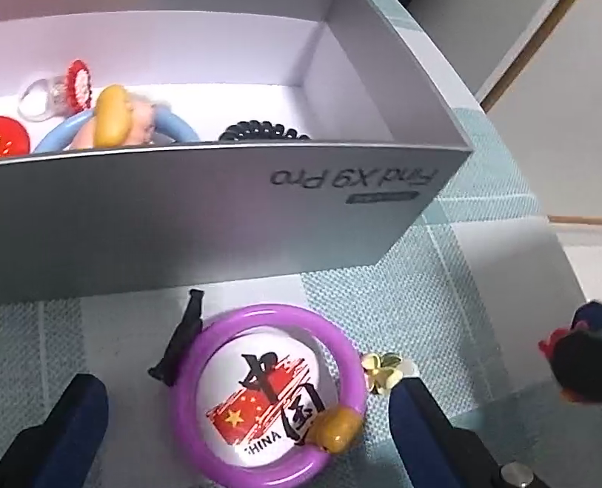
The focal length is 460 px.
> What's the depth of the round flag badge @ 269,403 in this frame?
about 4.7 in
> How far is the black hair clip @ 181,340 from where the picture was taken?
about 4.5 in
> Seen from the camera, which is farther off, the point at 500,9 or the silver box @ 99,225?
the point at 500,9
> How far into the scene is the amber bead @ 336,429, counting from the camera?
about 4.2 in
